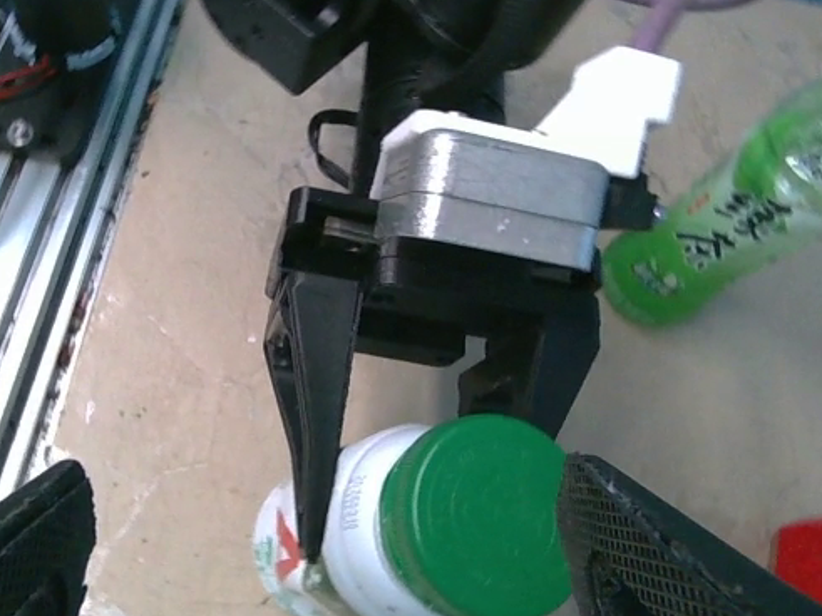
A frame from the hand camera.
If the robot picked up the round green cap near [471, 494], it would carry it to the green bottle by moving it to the right in the frame.
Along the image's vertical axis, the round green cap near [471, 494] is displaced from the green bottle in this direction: down.
